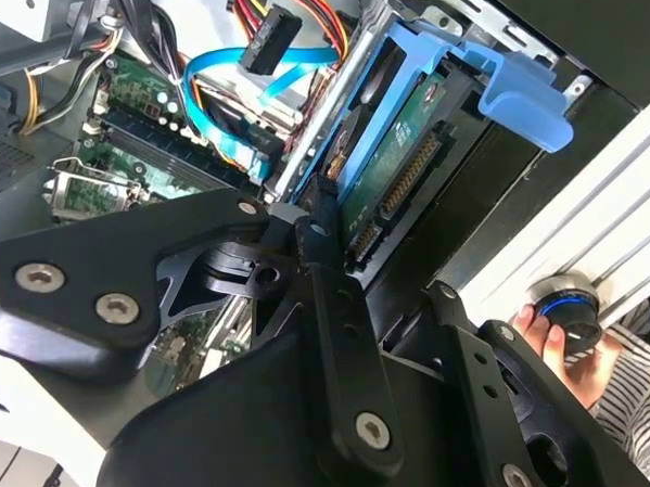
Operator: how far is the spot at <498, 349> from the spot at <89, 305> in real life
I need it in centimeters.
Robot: Close to 9.5 cm.
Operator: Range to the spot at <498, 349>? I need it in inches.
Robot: That's 4.4 in.
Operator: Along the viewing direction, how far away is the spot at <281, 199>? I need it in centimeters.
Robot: Approximately 22.3 cm.
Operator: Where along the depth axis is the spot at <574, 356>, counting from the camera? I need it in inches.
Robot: 16.3 in or so.
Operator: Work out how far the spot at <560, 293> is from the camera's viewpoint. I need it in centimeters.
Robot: Around 41.0 cm.
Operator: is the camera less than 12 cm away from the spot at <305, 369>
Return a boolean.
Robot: True
